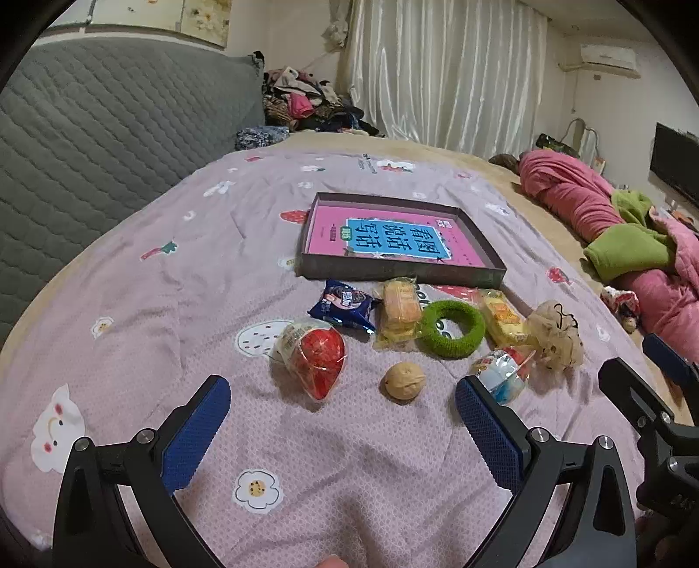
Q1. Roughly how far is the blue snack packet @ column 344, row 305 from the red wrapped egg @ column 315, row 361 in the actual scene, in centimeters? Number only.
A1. 9.0

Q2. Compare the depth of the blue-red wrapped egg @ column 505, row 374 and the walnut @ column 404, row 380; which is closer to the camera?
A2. blue-red wrapped egg

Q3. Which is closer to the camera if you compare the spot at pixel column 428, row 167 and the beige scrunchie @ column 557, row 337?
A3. beige scrunchie @ column 557, row 337

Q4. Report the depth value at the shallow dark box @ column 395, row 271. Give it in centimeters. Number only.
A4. 35.2

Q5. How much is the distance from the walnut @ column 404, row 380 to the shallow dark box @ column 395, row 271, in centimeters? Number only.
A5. 17.5

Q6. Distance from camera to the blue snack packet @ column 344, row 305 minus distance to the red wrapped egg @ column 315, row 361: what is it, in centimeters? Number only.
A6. 7.8

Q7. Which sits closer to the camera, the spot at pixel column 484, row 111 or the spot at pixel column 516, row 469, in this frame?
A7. spot at pixel column 516, row 469

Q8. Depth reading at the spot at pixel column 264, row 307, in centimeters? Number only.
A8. 29.0

